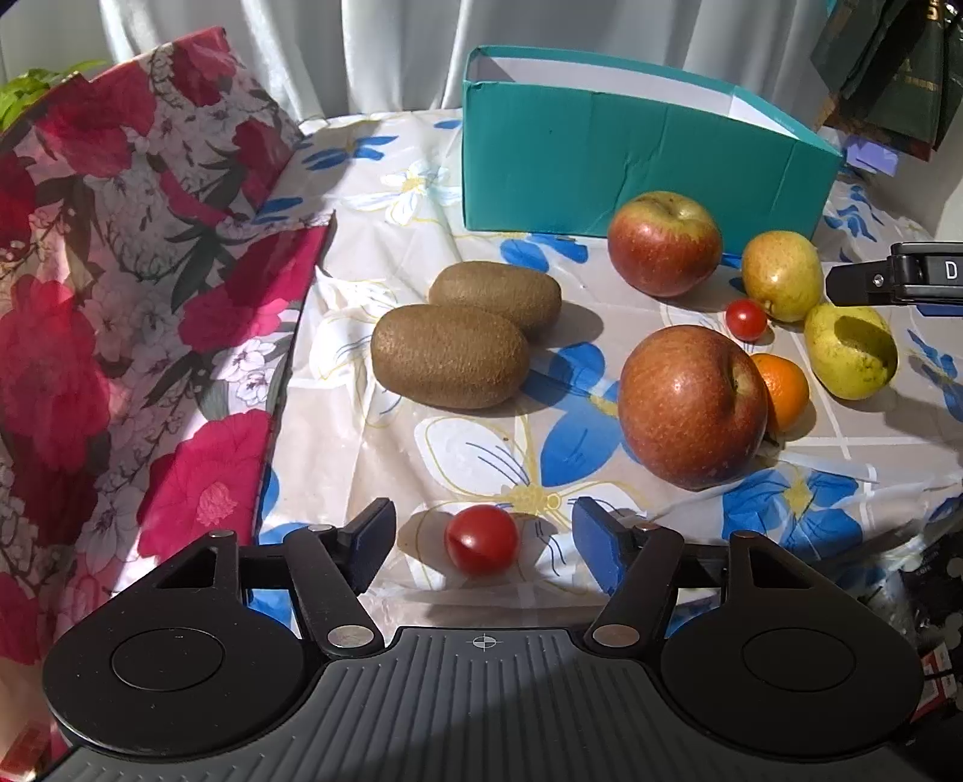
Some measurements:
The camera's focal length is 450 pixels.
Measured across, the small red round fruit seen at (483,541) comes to 3 centimeters.
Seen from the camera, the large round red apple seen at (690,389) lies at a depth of 15 centimeters.
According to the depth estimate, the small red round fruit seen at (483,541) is 15 centimeters from the camera.
